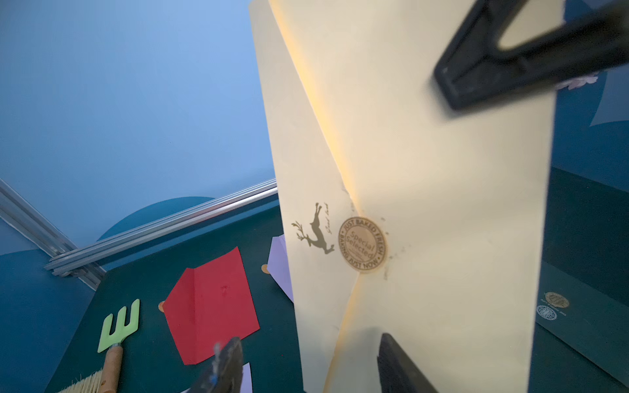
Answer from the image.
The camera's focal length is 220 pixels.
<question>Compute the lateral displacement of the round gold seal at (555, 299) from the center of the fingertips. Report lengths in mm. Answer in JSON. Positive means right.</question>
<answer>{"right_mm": 353}</answer>
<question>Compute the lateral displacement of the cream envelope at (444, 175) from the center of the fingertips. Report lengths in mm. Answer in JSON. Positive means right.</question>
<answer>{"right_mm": 50}</answer>
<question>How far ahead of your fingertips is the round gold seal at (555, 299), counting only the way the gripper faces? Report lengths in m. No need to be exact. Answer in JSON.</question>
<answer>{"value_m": 0.17}</answer>
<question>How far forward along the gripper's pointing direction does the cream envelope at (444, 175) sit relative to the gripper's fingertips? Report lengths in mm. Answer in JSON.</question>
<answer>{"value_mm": 17}</answer>
